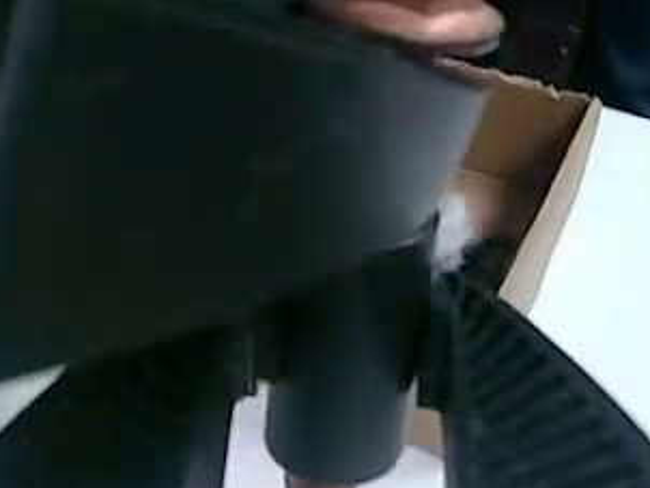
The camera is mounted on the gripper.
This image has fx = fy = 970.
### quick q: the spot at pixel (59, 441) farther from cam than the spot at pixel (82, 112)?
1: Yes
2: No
1

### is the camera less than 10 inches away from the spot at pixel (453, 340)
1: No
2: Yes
2

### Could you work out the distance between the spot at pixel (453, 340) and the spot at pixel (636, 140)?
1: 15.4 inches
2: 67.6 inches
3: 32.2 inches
1

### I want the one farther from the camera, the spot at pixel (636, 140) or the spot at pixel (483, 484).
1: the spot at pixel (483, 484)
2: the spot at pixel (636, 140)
2

